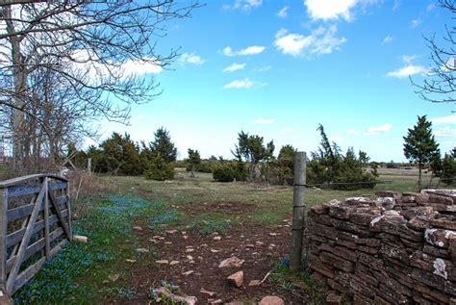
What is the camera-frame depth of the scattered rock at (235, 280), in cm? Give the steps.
Edges: (226, 279), (243, 279)
Physical size across the view ≈ 23.4 cm
Apparent size = 243 - 226 = 17 px
Focal length ≈ 330 px
Depth = focal length · physical size / apparent size = 330 · 23.4 / 17 = 454.2 cm
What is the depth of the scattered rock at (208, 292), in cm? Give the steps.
Edges: (200, 289), (214, 294)
Physical size across the view ≈ 20.4 cm
Apparent size = √((214 - 200)² + (294 - 289)²) = 15 px
Depth = focal length · physical size / apparent size = 330 · 20.4 / 15 = 448.8 cm
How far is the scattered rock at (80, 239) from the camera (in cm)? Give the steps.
Edges: (72, 237), (88, 239)
Physical size across the view ≈ 29.1 cm
Apparent size = √((88 - 72)² + (239 - 237)²) = 16 px
Depth = focal length · physical size / apparent size = 330 · 29.1 / 16 = 600.2 cm
